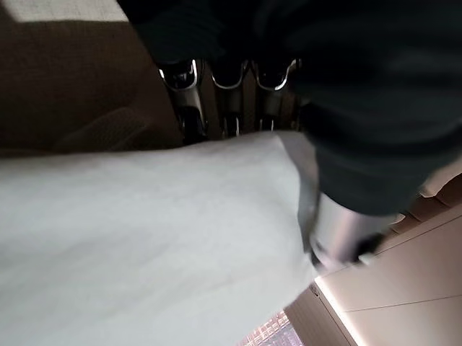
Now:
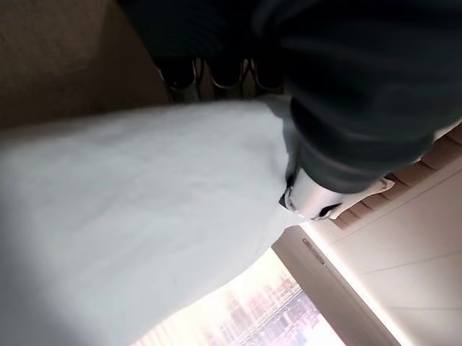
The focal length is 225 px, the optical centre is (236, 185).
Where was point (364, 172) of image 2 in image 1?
on the gripper
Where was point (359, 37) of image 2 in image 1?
on the gripper
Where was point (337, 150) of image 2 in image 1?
on the gripper
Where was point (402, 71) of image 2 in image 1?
on the gripper
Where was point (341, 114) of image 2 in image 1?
on the gripper
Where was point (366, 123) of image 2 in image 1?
on the gripper
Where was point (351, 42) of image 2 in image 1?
on the gripper
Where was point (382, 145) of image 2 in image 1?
on the gripper
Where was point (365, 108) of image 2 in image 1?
on the gripper
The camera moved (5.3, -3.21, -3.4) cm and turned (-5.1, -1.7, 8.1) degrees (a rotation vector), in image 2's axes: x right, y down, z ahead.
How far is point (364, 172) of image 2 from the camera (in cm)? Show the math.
In image 1: it moves with the camera, so can't triangulate
Estimated depth ≈ 8.8 cm
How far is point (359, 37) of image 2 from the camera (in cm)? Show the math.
In image 1: it moves with the camera, so can't triangulate
Estimated depth ≈ 5.6 cm
